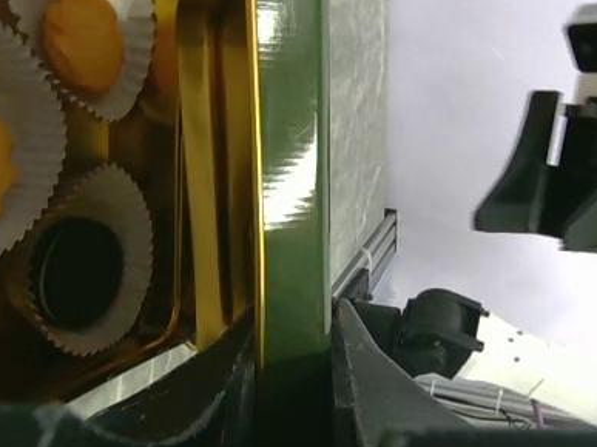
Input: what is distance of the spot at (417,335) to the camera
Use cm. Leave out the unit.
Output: 61.2
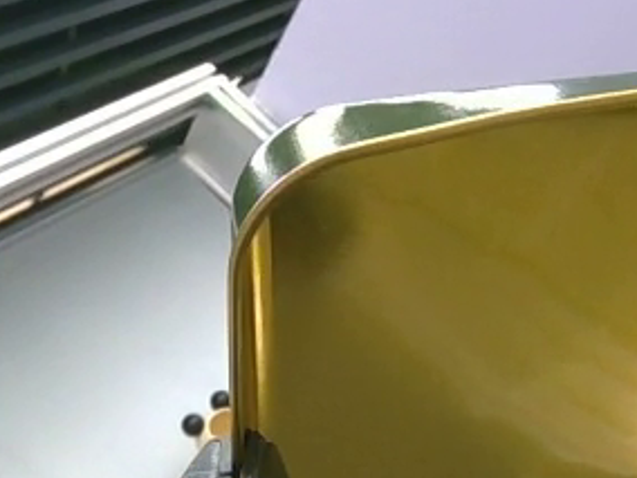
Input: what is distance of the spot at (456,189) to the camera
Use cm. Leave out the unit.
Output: 16.1
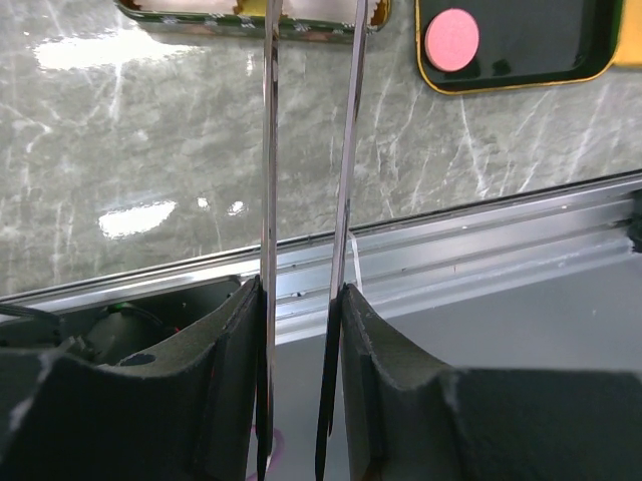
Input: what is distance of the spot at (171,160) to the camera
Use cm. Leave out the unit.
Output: 30.4
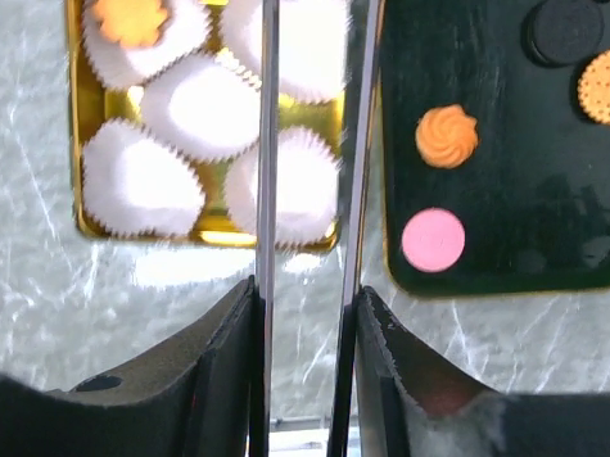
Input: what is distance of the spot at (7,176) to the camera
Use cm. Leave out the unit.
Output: 38.0
